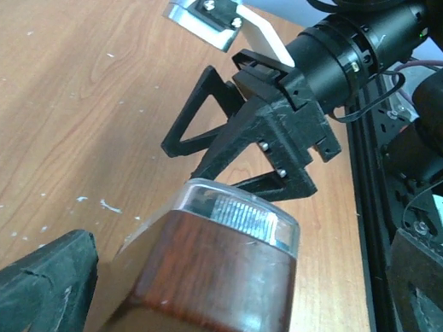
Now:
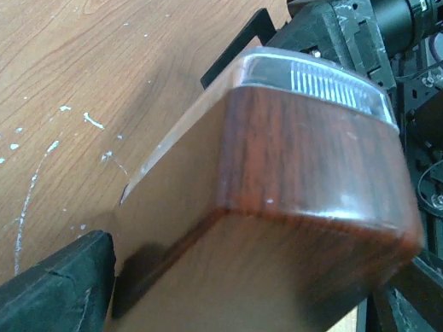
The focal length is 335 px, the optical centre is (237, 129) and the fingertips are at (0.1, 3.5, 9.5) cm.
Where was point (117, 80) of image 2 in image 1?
[124, 161]
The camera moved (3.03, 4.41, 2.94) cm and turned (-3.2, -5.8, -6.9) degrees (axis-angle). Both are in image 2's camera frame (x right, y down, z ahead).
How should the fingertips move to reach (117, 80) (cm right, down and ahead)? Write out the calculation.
Match in image 1: (124, 161)
Lens distortion: small
With the camera's turn undone = (124, 161) rotated by (3.2, 5.8, 6.9) degrees = (159, 130)
Parallax in y = 130 - 80 = 50 px
Pixels from centre = 130 - 129 = 1 px
Depth = (focal length · move down - pixels from centre · move ahead) / parallax = (335 · 4.41 - 1 · 2.94) / 50 = (1477.35 - 2.94) / 50 = 1474.41 / 50 = 29.5 cm
Right of the camera = (x - centre x) · depth / focal length = (117 - 237) · 29.5 / 335 = -10.6 cm
Down from the camera = (y - centre y) · depth / focal length = (80 - 129) · 29.5 / 335 = -4.3 cm
From the fingertips = (right, down, depth) - fingertips = (-10.6, -4.3, 29.5) - (0.1, 3.5, 9.5) = (-10.7, -7.8, 20.0) cm
Between the fingers? no
